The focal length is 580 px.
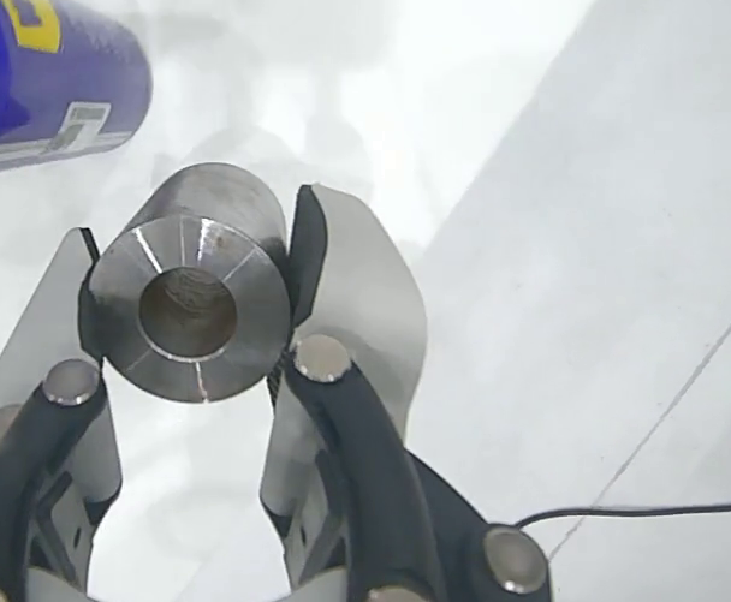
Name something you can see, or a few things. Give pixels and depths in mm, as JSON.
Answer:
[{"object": "short steel cylinder", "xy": [189, 293], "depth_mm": 106}]

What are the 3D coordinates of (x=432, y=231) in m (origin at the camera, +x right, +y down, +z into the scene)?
(0.019, -0.019, 0.183)

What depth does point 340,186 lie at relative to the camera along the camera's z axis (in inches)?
6.97

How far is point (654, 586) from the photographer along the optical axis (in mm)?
867

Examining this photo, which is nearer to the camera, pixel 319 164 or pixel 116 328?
pixel 116 328

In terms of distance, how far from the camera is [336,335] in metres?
0.100

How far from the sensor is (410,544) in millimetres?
73

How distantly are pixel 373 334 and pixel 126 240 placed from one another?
1.78 inches

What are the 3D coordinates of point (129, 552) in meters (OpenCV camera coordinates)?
(-0.088, 0.096, 0.220)

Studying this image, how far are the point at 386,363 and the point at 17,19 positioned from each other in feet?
0.287

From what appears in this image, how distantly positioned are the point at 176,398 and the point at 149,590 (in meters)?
0.154

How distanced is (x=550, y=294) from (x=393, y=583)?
2.329ft

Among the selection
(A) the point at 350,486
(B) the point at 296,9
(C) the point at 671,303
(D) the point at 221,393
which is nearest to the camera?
(A) the point at 350,486

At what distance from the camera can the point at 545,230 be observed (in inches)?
28.56

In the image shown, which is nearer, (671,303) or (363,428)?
(363,428)

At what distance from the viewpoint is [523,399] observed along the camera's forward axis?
0.785m

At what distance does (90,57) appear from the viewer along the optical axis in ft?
0.379

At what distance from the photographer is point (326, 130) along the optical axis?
0.561 ft
